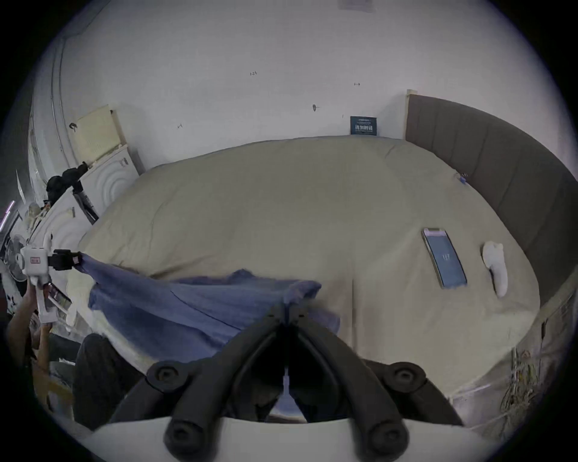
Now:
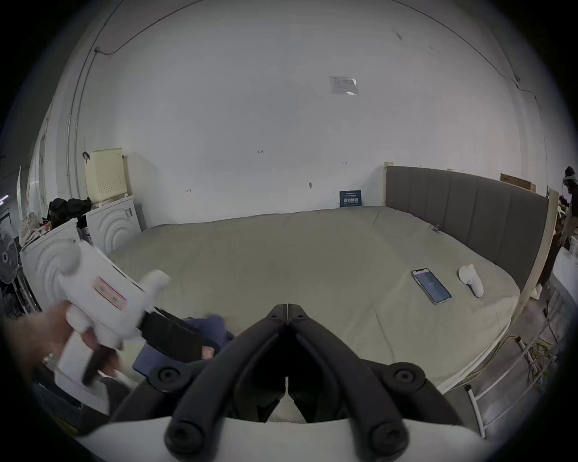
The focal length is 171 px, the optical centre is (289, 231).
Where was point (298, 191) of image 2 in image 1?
[300, 114]
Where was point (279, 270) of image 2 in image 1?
[250, 207]
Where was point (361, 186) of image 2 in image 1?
[377, 113]
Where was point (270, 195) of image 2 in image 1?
[267, 120]
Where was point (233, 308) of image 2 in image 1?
[188, 255]
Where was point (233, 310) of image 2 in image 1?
[188, 258]
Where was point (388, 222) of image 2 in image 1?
[404, 158]
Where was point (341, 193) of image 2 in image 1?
[353, 119]
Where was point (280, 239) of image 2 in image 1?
[266, 168]
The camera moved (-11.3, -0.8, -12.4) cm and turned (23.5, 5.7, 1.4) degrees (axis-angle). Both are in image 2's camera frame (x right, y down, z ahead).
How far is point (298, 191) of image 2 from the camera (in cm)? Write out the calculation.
Same point in image 1: (300, 114)
Lens distortion: too large to triangulate
Depth by eye ≈ 125.2 cm
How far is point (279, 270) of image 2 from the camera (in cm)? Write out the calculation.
Same point in image 1: (250, 207)
Lens distortion: small
With the camera's turn undone = (250, 207) rotated by (-23.5, -5.7, -1.4) degrees = (230, 280)
Parallax in x = 230 − 279 = -49 px
Pixels from centre = 230 − 289 = -59 px
Depth = (focal length × move right − pixels from centre × move ahead) / parallax = (171 × (-11.3) − (-59) × (-12.4)) / (-49) = (-1932.3 − 731.6) / (-49) = -2663.9 / (-49) = 54.4 cm
